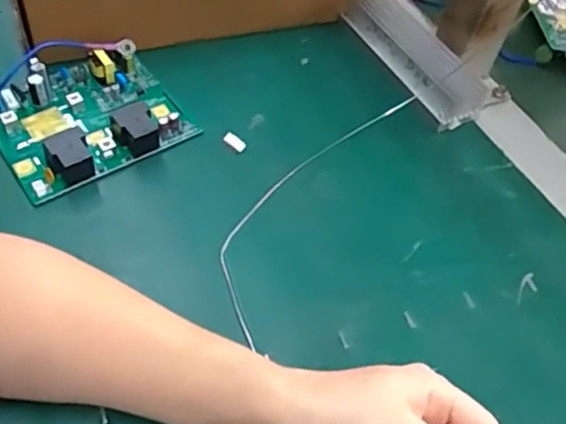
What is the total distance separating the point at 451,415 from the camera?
0.939 ft

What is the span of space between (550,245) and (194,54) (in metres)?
0.315

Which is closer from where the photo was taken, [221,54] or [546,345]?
[546,345]

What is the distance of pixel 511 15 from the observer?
1.550ft

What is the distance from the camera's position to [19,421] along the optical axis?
1.008 ft

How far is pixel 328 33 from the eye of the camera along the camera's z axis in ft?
1.765

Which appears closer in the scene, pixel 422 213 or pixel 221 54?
pixel 422 213

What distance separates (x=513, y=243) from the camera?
1.370ft

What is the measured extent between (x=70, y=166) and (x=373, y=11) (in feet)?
1.019

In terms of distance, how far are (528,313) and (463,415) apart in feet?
0.410

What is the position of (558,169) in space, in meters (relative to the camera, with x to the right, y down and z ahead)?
(0.210, -0.034, 0.468)

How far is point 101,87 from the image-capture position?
0.454 m

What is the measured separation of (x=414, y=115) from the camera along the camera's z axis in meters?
0.470

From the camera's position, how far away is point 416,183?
0.442 m

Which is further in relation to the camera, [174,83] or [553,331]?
[174,83]

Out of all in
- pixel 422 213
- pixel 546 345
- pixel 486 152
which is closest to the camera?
pixel 546 345

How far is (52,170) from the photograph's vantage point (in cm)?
39.2

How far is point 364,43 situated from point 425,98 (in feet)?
0.267

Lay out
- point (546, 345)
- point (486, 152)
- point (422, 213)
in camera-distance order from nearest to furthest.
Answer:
point (546, 345) < point (422, 213) < point (486, 152)

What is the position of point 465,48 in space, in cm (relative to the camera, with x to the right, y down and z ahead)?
(14.9, -13.5, 48.9)

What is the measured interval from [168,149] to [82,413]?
192 mm

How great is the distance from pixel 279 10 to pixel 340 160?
159 millimetres

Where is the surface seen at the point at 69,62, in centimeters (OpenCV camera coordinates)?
(-17.3, -12.1, 47.2)
